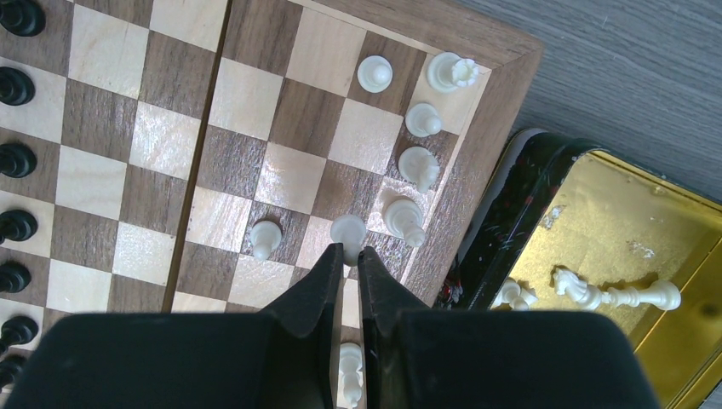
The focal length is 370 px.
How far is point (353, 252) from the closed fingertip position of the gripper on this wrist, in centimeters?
0.3

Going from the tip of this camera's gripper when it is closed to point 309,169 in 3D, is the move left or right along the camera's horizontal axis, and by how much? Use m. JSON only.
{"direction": "left", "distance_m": 0.020}

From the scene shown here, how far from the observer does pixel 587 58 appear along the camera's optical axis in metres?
0.202

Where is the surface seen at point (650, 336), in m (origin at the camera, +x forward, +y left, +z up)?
(0.266, -0.215, -0.093)

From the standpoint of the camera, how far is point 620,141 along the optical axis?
221 mm

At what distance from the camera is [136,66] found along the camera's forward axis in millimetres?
160

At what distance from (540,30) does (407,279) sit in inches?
6.03

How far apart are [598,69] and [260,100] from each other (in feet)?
0.610

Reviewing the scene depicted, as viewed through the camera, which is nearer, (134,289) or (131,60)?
(131,60)

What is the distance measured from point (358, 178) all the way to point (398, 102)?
42mm

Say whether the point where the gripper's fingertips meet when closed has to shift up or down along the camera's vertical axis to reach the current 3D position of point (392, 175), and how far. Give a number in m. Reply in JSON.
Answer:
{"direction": "up", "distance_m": 0.035}

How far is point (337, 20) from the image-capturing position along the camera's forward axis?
161mm

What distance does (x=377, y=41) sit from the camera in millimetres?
166

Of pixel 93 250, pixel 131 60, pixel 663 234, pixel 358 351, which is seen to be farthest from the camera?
pixel 663 234

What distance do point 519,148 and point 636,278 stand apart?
0.459 feet

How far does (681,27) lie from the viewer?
0.201 metres

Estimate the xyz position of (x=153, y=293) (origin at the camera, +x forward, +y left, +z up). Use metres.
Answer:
(0.197, 0.109, -0.045)

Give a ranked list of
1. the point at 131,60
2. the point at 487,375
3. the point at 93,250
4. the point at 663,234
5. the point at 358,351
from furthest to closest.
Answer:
the point at 663,234 → the point at 358,351 → the point at 93,250 → the point at 131,60 → the point at 487,375

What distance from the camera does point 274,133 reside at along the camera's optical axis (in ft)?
0.574

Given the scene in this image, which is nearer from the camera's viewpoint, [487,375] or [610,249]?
[487,375]

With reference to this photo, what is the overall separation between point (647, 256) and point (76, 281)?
0.348 metres

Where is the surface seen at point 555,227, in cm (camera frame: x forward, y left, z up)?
(23.2, -12.6, -1.2)

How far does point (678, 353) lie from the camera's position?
0.810 feet

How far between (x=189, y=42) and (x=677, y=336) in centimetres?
34.6

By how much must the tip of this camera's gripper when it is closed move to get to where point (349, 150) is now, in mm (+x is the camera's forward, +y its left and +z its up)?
(32, 0, 47)

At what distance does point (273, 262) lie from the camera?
198mm

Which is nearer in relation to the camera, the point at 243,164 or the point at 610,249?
the point at 243,164
